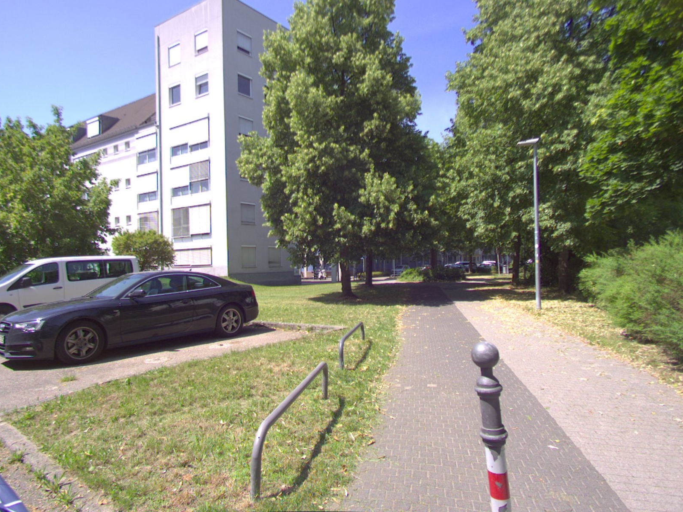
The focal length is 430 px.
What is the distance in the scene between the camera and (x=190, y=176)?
31124mm

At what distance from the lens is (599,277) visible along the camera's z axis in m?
11.2

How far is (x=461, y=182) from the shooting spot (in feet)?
50.8

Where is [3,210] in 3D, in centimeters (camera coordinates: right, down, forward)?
(-1602, -210, 1926)

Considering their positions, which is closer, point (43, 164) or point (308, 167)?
point (308, 167)

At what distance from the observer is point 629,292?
23.5 feet

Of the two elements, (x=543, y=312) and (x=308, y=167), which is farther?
(x=308, y=167)

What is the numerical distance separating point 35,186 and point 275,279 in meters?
17.9

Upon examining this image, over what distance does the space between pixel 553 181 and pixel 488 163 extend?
258 centimetres

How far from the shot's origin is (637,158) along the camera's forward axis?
8669 mm

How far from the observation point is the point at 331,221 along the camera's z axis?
49.2 feet

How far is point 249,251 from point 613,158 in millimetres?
24955

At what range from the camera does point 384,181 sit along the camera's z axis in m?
14.5

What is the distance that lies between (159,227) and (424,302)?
980 inches

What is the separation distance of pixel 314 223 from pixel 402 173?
4.15 meters

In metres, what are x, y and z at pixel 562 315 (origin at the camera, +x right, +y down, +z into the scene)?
(5.26, 1.38, 10.50)

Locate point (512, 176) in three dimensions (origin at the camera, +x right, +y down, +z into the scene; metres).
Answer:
(5.83, -2.65, 14.91)

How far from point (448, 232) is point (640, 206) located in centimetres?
628

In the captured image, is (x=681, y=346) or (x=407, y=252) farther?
(x=407, y=252)

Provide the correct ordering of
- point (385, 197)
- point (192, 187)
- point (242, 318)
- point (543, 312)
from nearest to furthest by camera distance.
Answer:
point (242, 318)
point (543, 312)
point (385, 197)
point (192, 187)

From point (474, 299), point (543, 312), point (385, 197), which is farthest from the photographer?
point (474, 299)

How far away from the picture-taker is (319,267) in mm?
16315

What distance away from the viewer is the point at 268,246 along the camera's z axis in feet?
106
